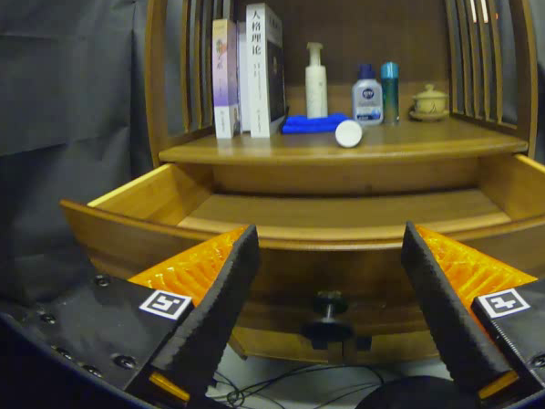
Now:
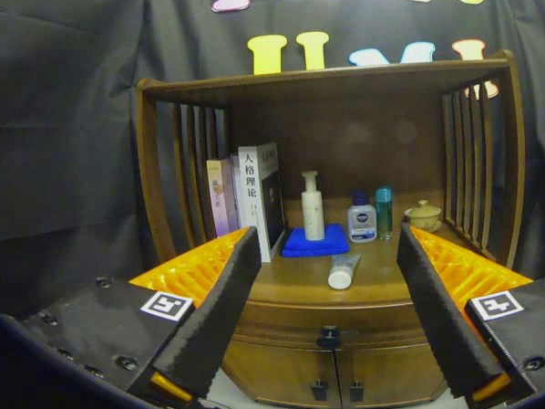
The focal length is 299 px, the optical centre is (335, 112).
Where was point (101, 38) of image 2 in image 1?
out of view
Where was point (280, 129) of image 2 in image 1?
[285, 9]
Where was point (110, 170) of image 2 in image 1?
[107, 78]
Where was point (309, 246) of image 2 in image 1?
[312, 122]
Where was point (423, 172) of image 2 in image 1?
[427, 60]
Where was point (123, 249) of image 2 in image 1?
[112, 167]
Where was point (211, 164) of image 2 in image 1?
[218, 24]
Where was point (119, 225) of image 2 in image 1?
[110, 140]
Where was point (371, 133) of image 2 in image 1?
[375, 20]
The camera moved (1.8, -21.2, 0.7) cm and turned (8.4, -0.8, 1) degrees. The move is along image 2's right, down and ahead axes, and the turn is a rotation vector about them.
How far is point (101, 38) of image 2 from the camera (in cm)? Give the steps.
Same point in image 1: out of view, so can't triangulate
Depth ~ 81.4 cm
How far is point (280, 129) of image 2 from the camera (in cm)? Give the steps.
Same point in image 1: (285, 9)
Lens distortion: too large to triangulate
Depth ~ 71.7 cm
